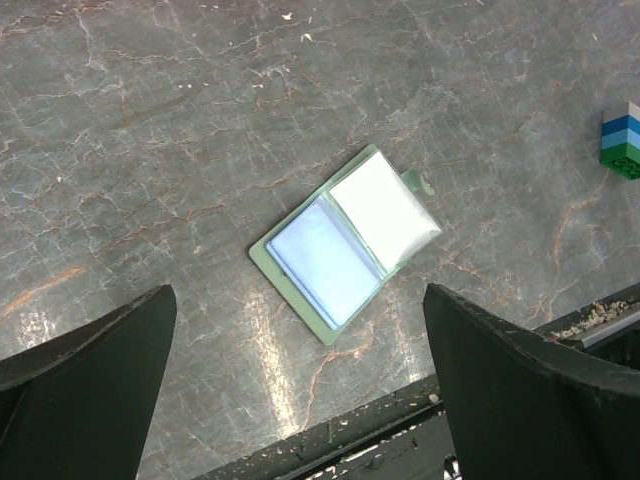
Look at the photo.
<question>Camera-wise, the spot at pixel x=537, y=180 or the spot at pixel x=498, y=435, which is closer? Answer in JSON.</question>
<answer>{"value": "spot at pixel x=498, y=435"}</answer>
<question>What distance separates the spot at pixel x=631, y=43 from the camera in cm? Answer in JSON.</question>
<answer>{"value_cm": 62.4}</answer>
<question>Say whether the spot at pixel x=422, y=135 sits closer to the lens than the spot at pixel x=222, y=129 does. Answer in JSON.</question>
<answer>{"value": false}</answer>
